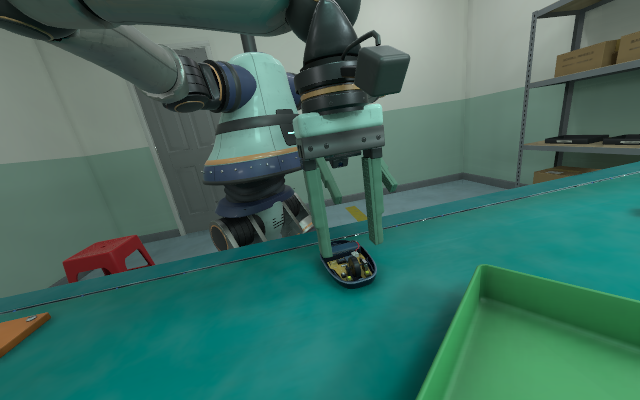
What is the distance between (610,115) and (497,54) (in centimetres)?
125.0

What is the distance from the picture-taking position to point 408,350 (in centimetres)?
18.1

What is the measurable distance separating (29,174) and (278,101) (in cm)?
260.9

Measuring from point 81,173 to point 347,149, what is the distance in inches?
130.43

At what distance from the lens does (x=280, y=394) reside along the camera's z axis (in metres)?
0.165

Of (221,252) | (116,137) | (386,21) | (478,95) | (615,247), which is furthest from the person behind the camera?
(478,95)

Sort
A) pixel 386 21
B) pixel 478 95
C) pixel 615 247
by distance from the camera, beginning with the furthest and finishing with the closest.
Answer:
pixel 478 95, pixel 386 21, pixel 615 247

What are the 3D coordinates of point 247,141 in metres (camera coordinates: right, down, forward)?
(-0.191, -0.154, 0.599)

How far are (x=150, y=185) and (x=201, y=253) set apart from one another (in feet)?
3.658

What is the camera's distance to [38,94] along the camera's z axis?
6.838ft

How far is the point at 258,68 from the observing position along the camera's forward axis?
0.593 meters

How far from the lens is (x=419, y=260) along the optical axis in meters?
0.292

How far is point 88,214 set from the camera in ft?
7.723

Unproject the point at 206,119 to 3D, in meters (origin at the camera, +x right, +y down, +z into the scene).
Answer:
(-1.282, -0.909, 2.569)

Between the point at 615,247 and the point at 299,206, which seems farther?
the point at 299,206

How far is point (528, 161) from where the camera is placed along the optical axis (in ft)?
7.919

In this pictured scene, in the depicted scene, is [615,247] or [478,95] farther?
[478,95]

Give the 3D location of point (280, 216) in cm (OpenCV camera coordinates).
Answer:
(-14.4, 6.0, 82.9)

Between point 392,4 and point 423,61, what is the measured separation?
723 mm

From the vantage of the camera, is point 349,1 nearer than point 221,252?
Yes

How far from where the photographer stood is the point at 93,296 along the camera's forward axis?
32.6 centimetres

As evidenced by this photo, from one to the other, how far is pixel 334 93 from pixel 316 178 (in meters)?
0.077

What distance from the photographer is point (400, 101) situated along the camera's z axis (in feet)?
9.509
